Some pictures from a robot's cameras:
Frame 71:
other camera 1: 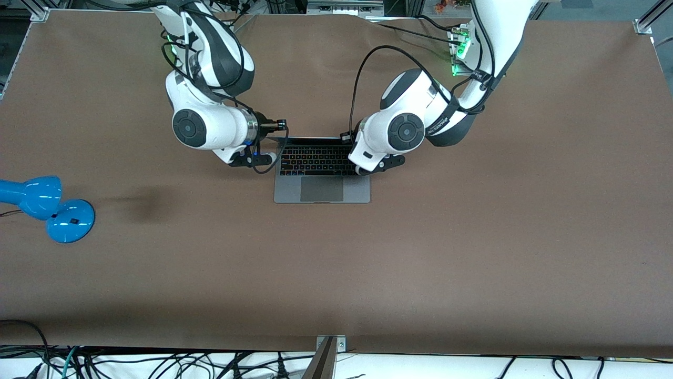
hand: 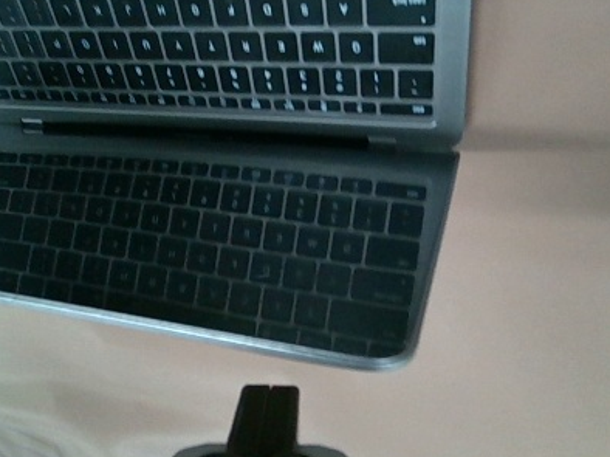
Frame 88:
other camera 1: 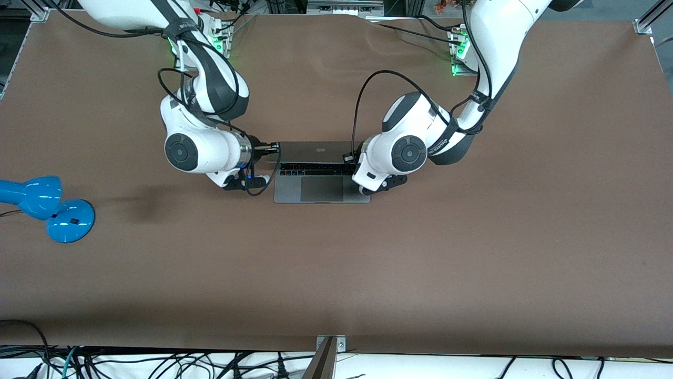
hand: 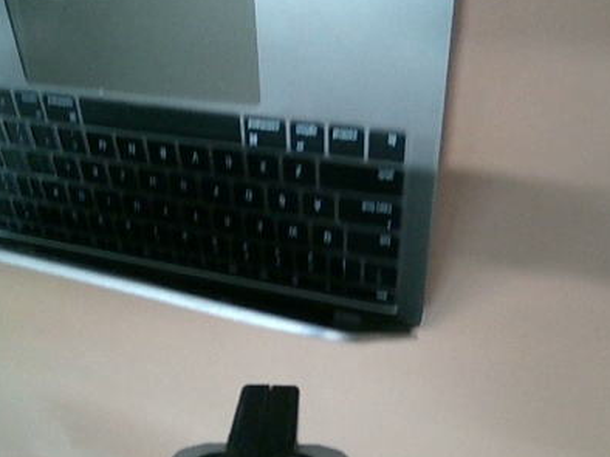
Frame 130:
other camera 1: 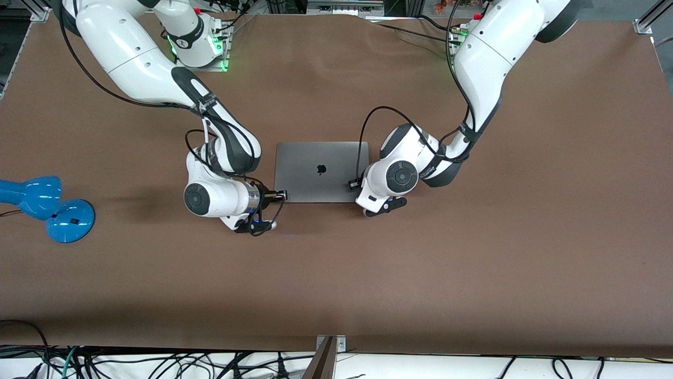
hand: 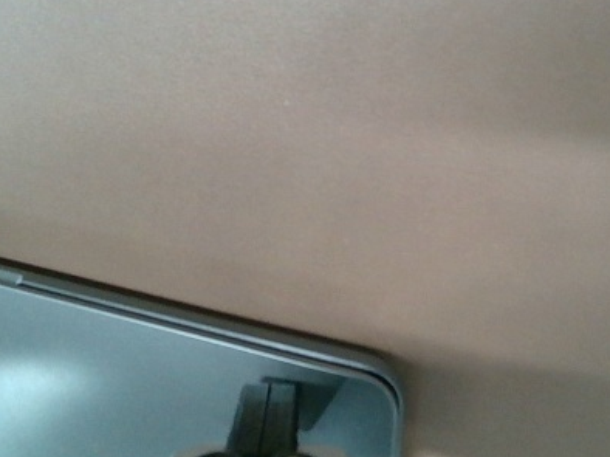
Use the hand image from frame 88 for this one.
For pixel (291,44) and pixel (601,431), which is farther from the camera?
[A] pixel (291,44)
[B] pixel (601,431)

[B] pixel (601,431)

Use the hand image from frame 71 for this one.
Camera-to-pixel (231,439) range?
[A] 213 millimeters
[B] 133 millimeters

[B] 133 millimeters

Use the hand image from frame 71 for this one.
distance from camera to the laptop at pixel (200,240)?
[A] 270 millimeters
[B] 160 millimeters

[A] 270 millimeters

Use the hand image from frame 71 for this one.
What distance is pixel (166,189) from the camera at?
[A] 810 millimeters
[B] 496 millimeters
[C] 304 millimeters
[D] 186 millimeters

[C] 304 millimeters

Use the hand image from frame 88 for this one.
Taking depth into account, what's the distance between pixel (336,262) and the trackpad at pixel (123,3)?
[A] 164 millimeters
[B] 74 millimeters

[A] 164 millimeters

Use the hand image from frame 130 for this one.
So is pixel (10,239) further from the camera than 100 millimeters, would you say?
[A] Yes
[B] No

[A] Yes

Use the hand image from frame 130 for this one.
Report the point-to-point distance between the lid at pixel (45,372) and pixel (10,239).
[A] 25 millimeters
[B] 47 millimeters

[B] 47 millimeters

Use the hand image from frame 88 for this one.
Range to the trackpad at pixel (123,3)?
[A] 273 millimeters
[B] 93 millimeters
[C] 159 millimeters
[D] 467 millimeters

[A] 273 millimeters

